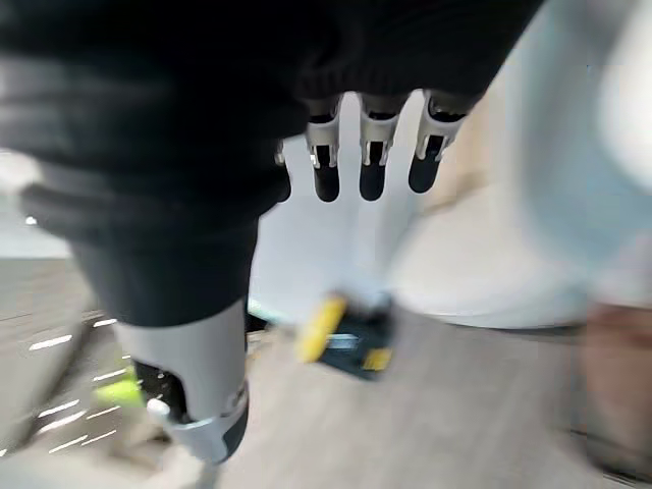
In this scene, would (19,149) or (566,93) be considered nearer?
(19,149)

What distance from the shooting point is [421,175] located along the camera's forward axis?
0.178m

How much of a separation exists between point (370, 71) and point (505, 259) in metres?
0.701

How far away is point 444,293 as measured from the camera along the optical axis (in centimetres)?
81.4

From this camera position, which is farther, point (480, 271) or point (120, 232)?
point (480, 271)

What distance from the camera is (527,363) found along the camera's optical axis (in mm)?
930

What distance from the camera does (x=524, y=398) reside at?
0.891 m

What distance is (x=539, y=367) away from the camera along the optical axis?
89.6cm

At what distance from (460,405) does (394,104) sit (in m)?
1.158

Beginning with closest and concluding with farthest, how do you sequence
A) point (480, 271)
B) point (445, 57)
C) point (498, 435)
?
point (445, 57), point (480, 271), point (498, 435)

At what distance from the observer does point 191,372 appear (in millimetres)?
64

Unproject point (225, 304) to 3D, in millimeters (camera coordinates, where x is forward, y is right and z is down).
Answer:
(60, -16, 8)

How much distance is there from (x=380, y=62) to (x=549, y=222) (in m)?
0.546

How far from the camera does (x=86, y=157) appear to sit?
0.043m

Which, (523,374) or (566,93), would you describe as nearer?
(566,93)

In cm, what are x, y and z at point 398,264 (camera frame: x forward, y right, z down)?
(112.1, 30.7, 1.8)

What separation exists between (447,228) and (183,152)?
969 mm

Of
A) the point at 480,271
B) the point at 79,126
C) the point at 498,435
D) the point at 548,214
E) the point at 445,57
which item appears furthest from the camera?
the point at 498,435

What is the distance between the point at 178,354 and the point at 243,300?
0.016m

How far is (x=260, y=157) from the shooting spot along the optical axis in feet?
0.165

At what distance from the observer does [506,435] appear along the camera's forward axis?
0.885 metres

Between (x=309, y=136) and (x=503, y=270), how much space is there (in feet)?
2.145

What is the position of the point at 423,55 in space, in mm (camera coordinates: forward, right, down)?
(64, 22, -40)
